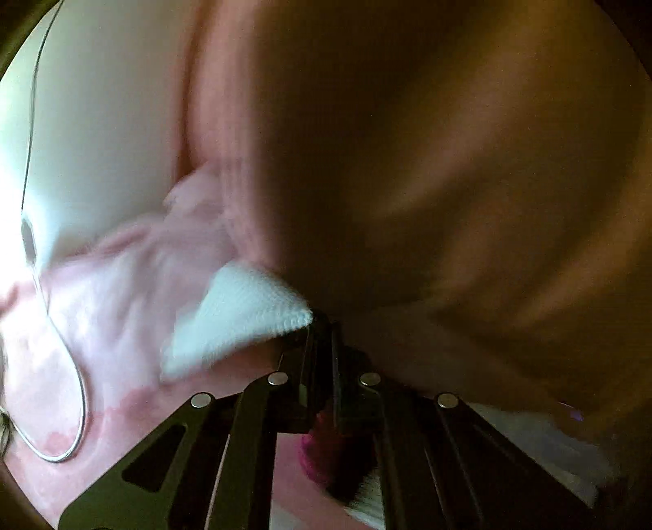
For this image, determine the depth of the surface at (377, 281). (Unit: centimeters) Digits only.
27.8

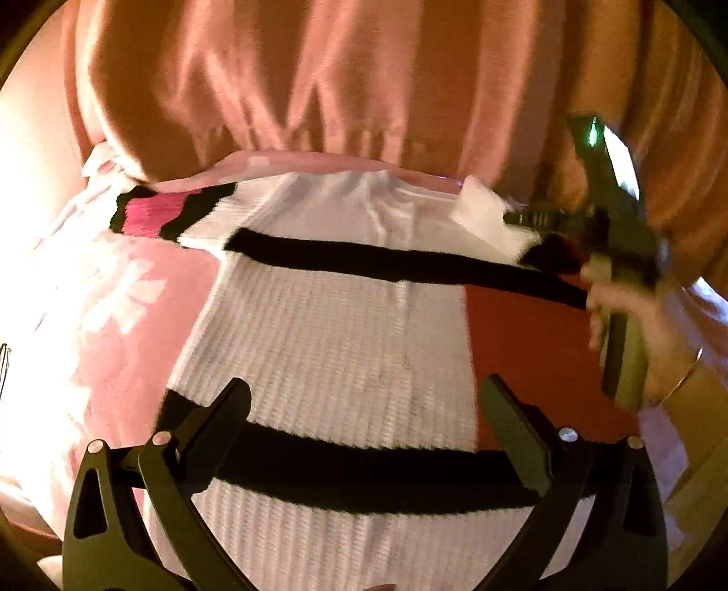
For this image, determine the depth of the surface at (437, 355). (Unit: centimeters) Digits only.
19.5

